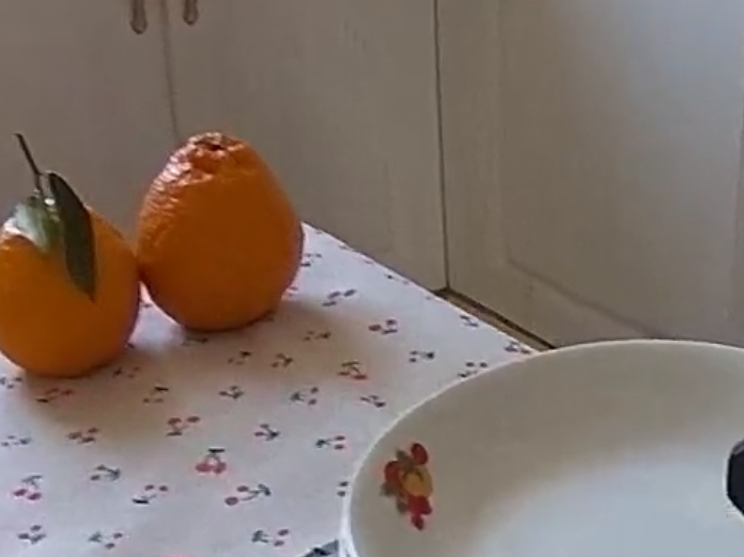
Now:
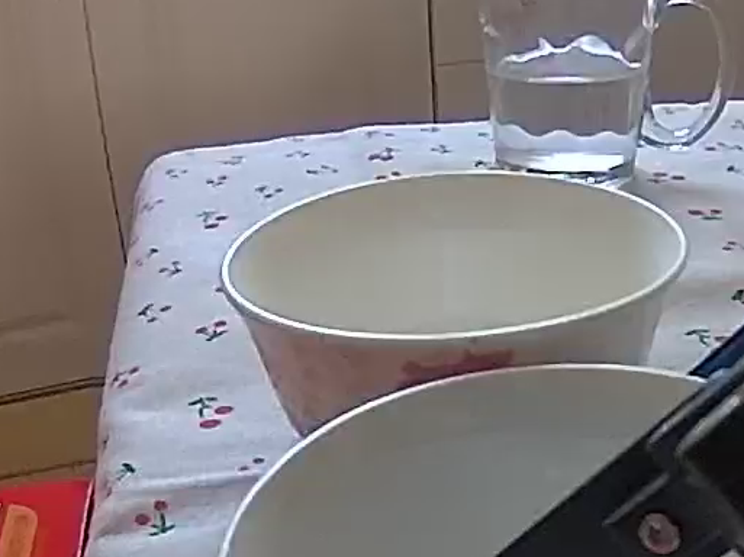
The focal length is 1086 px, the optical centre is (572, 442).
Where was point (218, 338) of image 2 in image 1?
out of view
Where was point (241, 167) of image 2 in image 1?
out of view
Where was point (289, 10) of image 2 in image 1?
out of view
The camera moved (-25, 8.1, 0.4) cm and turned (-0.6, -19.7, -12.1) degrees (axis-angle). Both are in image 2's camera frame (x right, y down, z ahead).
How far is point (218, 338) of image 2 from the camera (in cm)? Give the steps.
Same point in image 1: out of view, so can't triangulate
Estimated depth ~ 33.8 cm
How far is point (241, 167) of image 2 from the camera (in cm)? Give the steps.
Same point in image 1: out of view, so can't triangulate
Estimated depth ~ 48.1 cm
